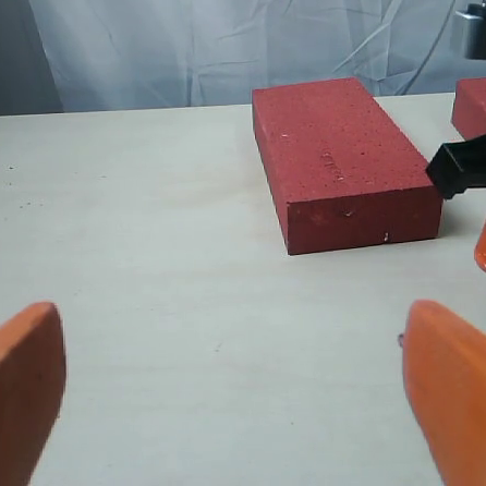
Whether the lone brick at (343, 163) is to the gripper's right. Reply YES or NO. YES.
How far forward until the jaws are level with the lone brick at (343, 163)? Roughly 0.320 m.
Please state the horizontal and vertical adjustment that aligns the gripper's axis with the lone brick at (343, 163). 0.094 m right, then 0.054 m down.
